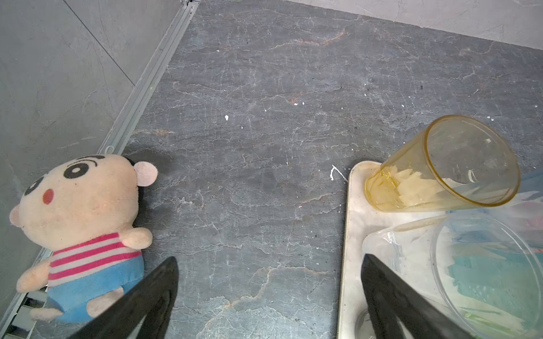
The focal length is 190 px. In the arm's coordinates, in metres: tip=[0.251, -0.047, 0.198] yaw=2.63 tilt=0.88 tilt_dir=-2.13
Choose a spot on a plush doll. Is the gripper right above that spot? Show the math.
Plush doll: at (76, 211)
Spot straight below the gripper: (264, 257)
Offset right in the image ≈ -0.198 m
Offset up in the image ≈ 0.044 m
Image right, in the arm's axes = (cos(yaw), sin(yaw)) = (cos(2.63), sin(2.63)) = (-0.872, 0.490)
Image up, in the arm's axes = (-sin(yaw), cos(yaw)) = (-0.490, -0.872)
Move = offset right · image right + offset up · image up = -0.198 · (-0.872, 0.490) + 0.044 · (-0.490, -0.872) = (0.151, -0.135) m
New position = tip + move = (0.251, -0.047) + (0.151, -0.135) = (0.402, -0.182) m
Length of the move = √(0.151² + (-0.135)²) = 0.203 m
Lined up (within 0.02 m)? 0.203 ≥ 0.02, so no
